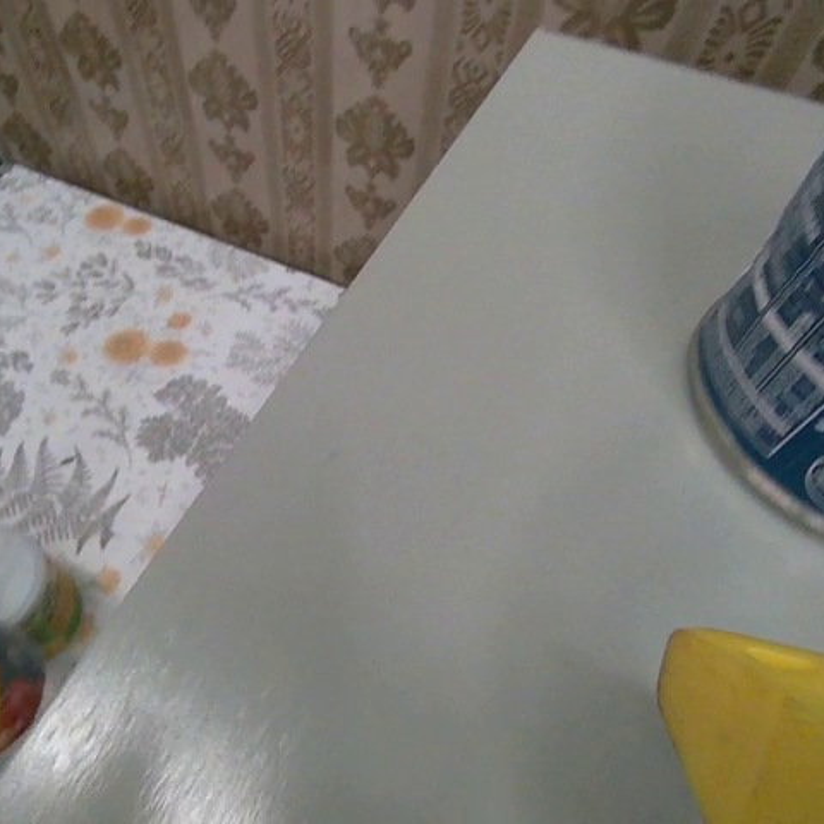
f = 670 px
Q1. left or right to line up w/ the floor cans at (26, 610)?
[a] right
[b] left
A1. [b] left

Q2. how far up or down should you move the gripper, in its own frame, to line up on the blue can at (799, 387)?
[a] 0.020 meters down
[b] 0.020 meters up
A2. [b] 0.020 meters up

Q3. Quick check: fingertips to the floor cans at (26, 610), along the approach axis, how far?
[a] 0.251 meters
[b] 0.128 meters
A3. [a] 0.251 meters

Q4. Is the blue can at (799, 387) still farther away than 0.03 meters along the line the tool tip is pointing?
[a] No
[b] Yes
A4. [b] Yes

Q5. I need to center on the blue can at (799, 387). Shift left or right?
[a] left
[b] right
A5. [b] right

